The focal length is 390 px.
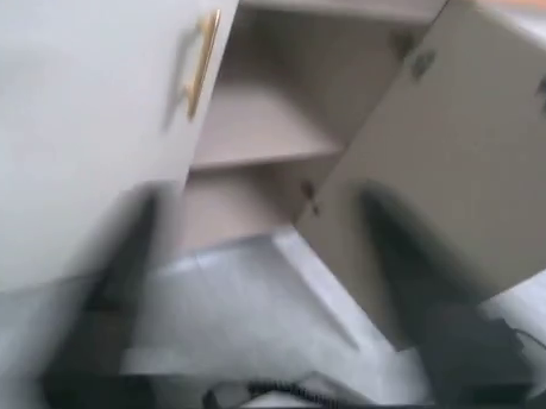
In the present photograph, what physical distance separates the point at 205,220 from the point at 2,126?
2.073 ft

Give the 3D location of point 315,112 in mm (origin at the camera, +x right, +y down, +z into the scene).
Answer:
(96, -216, 921)

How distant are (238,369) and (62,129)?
701 mm

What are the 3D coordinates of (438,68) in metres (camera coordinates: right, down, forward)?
(0.273, -0.227, 0.676)

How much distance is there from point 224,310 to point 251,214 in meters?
0.269

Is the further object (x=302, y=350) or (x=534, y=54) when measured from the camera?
(x=302, y=350)

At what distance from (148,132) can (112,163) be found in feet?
0.247

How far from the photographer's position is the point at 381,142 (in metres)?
0.826

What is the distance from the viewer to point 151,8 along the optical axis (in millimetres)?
356

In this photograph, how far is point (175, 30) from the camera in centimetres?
38.9

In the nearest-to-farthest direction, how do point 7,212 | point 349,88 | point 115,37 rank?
point 115,37 < point 7,212 < point 349,88

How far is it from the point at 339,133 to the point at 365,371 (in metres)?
0.623

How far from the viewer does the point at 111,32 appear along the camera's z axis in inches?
14.00

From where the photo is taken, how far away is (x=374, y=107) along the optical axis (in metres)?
0.810

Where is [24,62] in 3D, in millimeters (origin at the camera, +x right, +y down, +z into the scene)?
(-231, -133, 335)

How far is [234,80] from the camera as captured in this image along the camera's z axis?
849 millimetres

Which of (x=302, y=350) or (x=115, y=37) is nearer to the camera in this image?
(x=115, y=37)

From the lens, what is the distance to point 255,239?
3.919 feet

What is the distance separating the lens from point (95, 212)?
2.055 feet

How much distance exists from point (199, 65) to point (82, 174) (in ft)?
0.751

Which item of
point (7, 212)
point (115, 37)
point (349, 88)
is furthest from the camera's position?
point (349, 88)

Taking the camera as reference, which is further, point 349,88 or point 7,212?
point 349,88

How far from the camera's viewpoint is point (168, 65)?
0.424m
